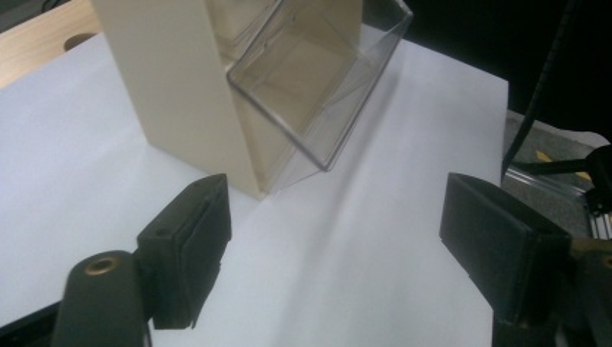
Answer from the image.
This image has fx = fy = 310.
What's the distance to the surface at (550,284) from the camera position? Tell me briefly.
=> Relative to the camera, the surface at (550,284) sits at a depth of 0.068 meters.
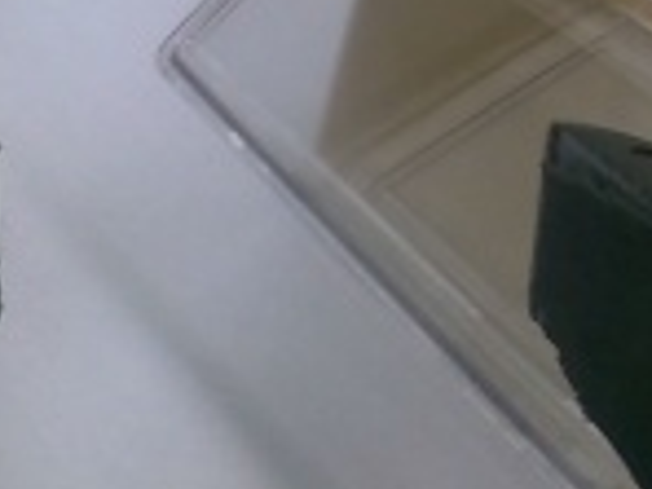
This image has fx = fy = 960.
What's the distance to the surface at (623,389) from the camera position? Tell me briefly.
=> Relative to the camera, the surface at (623,389) sits at a depth of 0.092 meters.
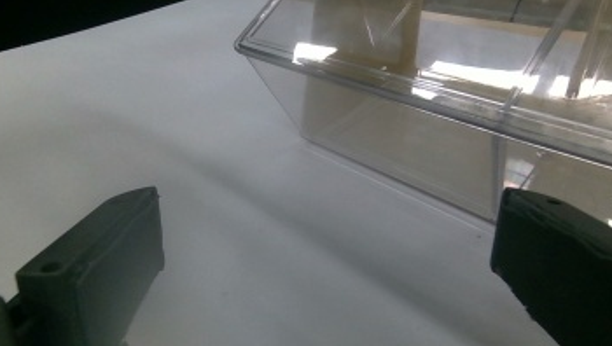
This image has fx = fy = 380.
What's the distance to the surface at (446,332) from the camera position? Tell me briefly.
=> Relative to the camera, the surface at (446,332) sits at a depth of 0.147 meters.
